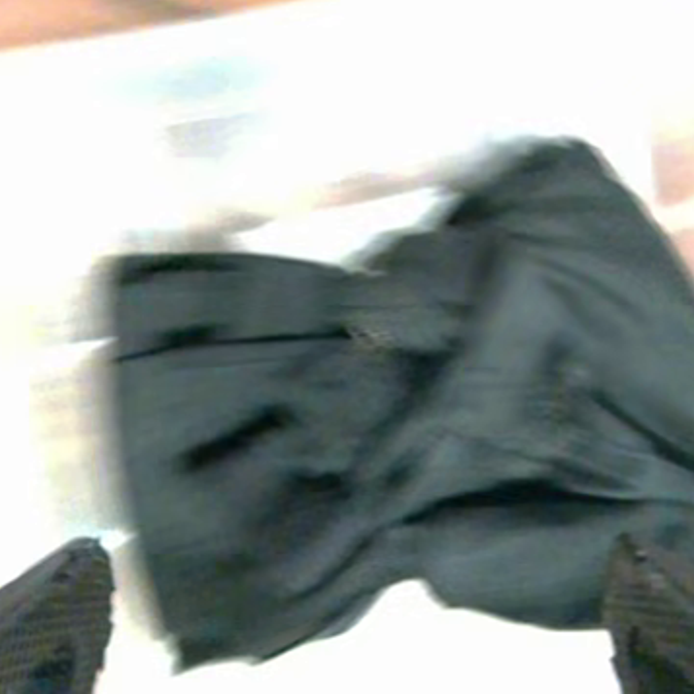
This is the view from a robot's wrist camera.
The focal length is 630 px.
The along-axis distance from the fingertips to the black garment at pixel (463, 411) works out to 17 centimeters.
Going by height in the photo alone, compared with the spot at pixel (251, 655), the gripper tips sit higher.
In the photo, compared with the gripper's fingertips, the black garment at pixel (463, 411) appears higher.
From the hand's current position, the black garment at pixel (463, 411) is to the right.
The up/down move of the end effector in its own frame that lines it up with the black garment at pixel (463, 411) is 8 centimeters down.
